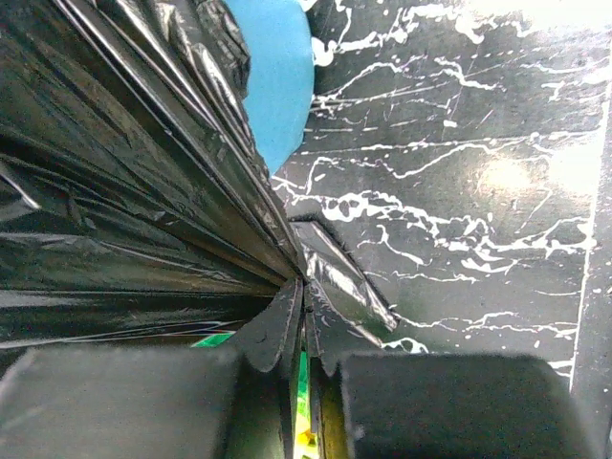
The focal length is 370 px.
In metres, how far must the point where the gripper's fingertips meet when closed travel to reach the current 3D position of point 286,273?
0.028

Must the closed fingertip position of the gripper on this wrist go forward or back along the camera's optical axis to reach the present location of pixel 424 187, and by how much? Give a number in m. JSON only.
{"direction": "forward", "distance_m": 0.146}

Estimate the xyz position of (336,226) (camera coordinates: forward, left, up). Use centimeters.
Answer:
(34.6, -2.7, 0.6)

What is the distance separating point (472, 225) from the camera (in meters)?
0.292

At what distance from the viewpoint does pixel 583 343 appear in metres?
0.297

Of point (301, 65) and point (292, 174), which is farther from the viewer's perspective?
point (292, 174)

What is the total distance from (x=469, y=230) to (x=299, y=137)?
0.156 metres

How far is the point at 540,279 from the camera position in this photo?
28.9 centimetres

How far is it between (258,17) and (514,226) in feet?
0.749

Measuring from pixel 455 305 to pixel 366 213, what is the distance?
114 mm

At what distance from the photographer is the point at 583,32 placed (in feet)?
0.706

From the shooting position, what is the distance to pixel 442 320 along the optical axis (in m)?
0.344

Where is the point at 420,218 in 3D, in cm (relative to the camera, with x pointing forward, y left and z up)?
(30.8, -9.3, 1.2)

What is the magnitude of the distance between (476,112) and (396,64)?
6.5 cm

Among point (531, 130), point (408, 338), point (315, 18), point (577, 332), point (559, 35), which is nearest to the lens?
point (559, 35)

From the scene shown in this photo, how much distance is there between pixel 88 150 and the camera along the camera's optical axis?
9.0 centimetres

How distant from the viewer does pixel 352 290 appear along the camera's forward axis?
36.4 cm

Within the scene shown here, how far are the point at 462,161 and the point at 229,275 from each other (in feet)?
0.725

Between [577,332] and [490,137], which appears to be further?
[577,332]

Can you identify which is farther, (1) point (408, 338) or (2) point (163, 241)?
(1) point (408, 338)

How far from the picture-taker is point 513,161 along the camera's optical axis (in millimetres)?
260

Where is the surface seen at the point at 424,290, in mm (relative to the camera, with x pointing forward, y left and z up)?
(337, -106, -52)

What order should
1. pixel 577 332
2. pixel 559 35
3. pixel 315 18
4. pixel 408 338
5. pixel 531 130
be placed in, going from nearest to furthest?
1. pixel 559 35
2. pixel 531 130
3. pixel 315 18
4. pixel 577 332
5. pixel 408 338

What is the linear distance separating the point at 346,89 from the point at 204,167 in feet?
0.698

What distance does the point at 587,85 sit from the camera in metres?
0.225

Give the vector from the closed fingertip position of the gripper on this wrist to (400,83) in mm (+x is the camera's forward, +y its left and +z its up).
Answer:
(119, -69, 127)

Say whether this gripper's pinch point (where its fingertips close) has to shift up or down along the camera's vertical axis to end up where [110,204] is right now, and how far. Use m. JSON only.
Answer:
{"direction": "up", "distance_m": 0.027}
